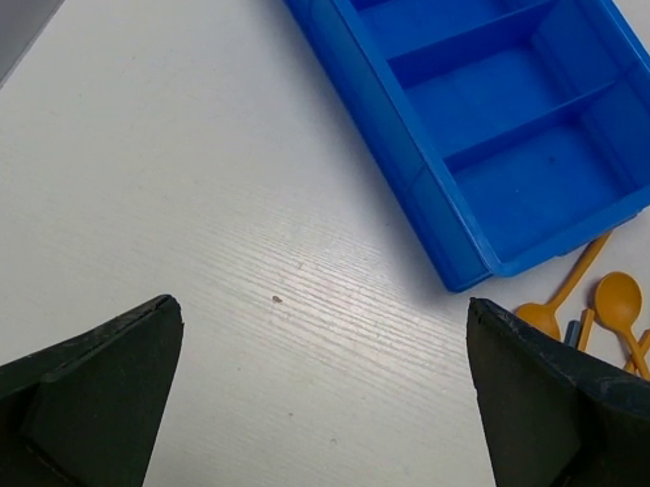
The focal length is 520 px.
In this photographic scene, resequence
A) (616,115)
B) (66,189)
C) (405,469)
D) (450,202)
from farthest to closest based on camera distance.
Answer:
(616,115) > (66,189) > (405,469) > (450,202)

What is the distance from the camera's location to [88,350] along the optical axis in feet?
0.333

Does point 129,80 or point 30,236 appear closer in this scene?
point 30,236

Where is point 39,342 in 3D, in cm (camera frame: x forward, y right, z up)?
(34.3, -18.9, -6.6)

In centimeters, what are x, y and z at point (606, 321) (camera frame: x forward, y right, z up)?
(38.7, 21.7, -6.0)

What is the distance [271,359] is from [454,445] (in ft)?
0.465

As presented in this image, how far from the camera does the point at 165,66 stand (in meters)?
0.410

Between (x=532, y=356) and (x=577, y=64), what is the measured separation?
39.6cm

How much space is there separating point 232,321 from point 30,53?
0.260 meters

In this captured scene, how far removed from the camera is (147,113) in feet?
1.302

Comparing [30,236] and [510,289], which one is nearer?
[30,236]

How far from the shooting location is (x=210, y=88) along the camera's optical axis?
0.409 meters

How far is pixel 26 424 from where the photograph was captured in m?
0.079

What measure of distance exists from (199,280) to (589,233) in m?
0.263

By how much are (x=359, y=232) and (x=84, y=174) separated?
20.6cm

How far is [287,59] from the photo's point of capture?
0.424 meters

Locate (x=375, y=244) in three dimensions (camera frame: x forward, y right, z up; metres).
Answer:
(0.390, 0.038, -0.001)

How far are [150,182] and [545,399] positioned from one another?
34.5cm

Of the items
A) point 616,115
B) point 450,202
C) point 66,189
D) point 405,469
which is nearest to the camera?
point 450,202

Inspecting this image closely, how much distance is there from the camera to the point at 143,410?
4.85 inches

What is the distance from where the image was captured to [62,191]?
0.373 m

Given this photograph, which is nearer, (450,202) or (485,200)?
(450,202)

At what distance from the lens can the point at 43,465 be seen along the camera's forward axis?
0.274ft
